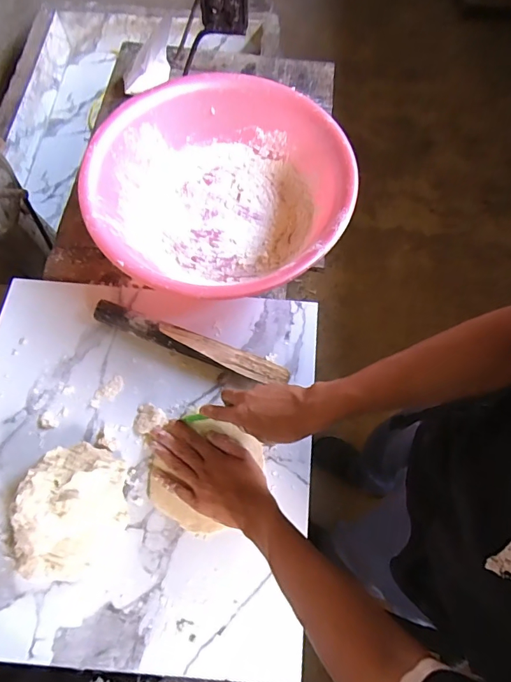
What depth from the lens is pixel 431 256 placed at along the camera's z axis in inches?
68.69

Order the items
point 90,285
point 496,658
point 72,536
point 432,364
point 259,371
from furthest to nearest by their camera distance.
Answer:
point 90,285 → point 259,371 → point 72,536 → point 432,364 → point 496,658

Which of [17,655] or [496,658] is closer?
[496,658]

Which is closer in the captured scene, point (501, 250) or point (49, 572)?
point (49, 572)

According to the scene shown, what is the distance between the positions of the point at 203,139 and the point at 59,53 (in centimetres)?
173.4

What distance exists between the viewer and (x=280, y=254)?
715 mm

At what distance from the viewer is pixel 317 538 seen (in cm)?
128.5

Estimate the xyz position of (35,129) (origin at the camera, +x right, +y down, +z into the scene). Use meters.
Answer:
(-0.936, -0.911, 1.811)

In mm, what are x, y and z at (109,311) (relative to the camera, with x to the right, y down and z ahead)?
(-217, -47, 641)

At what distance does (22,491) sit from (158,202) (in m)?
0.486

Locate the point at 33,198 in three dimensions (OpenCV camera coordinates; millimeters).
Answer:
(-889, -579, 1716)

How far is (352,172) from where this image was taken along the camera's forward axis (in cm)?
63.1

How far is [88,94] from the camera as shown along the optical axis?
6.560 feet

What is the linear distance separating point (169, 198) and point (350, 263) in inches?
43.52

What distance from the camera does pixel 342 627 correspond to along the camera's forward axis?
1.158 feet

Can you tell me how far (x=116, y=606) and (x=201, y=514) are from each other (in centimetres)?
14.2

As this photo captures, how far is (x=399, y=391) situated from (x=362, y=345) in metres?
1.155

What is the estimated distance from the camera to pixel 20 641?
1.763 ft

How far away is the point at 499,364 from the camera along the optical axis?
381 millimetres

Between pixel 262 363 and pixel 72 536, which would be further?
pixel 262 363

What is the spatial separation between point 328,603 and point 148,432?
12.98 inches

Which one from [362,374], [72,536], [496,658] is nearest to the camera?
[496,658]

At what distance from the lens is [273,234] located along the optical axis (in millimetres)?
734
